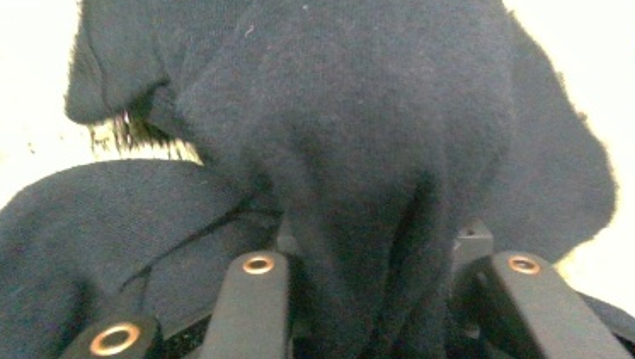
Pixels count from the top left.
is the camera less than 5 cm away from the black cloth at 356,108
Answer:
No
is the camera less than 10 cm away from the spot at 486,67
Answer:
Yes
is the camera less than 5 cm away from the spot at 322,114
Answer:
No
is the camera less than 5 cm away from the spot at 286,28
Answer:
No
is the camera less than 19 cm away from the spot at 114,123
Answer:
Yes
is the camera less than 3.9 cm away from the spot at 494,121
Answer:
No
